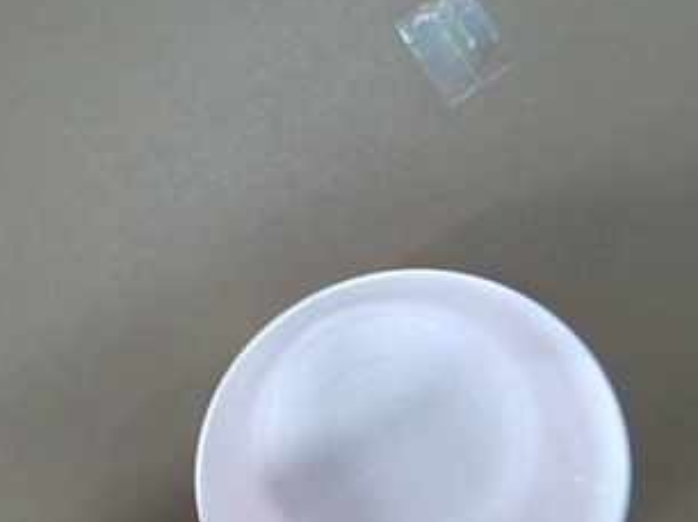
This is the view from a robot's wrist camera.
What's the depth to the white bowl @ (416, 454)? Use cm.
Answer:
Estimated at 28.8 cm.
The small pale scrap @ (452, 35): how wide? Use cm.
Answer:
About 2.4 cm.
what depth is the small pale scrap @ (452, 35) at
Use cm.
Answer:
Depth: 26.7 cm.
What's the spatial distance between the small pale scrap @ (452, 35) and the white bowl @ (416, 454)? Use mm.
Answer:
~131 mm
